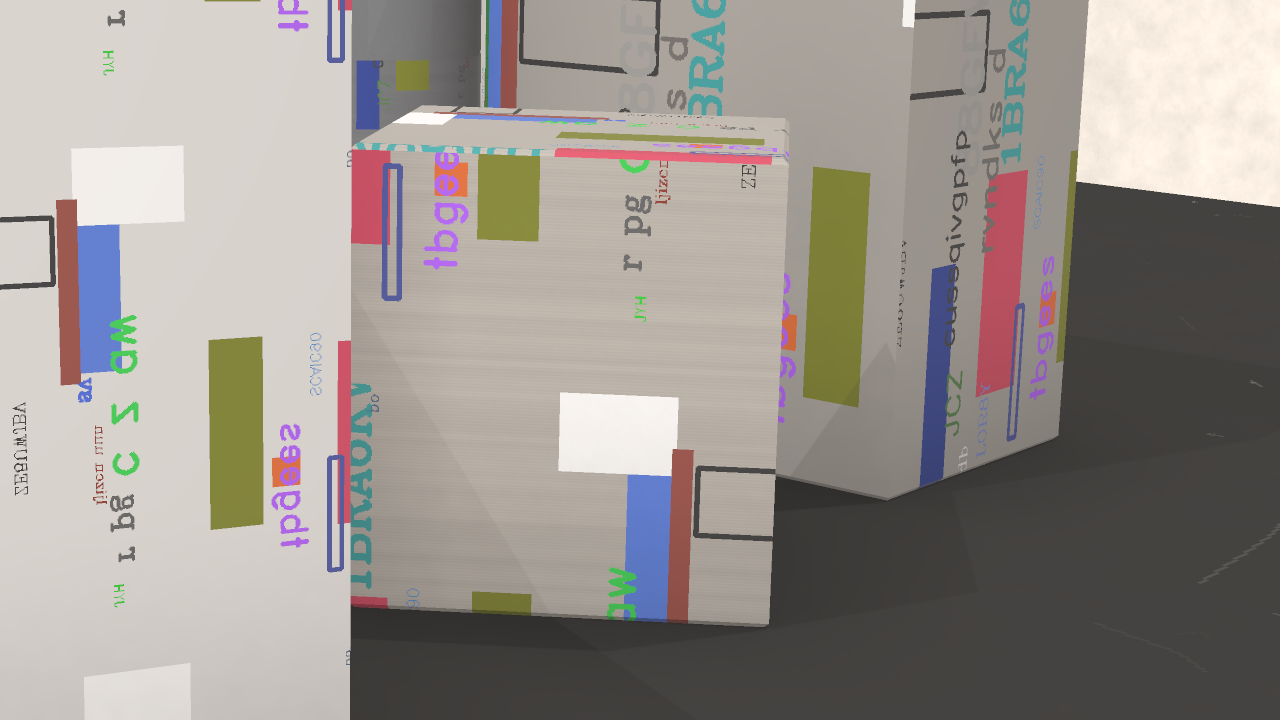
In this image, the depth of the spot at (922, 701) is roughly 312 millimetres.
The range from the camera to the box seen at (567, 363) is 334 millimetres.
The distance of the box seen at (567, 363) from the spot at (356, 356) is about 32 millimetres.
The spot at (533, 124) appears at a camera distance of 363 millimetres.
In camera coordinates, the spot at (809, 196) has a depth of 414 millimetres.
Measured from the camera, the spot at (356, 356) sits behind the spot at (222, 117) by 89 millimetres.
The spot at (677, 163) has a depth from the camera of 327 millimetres.
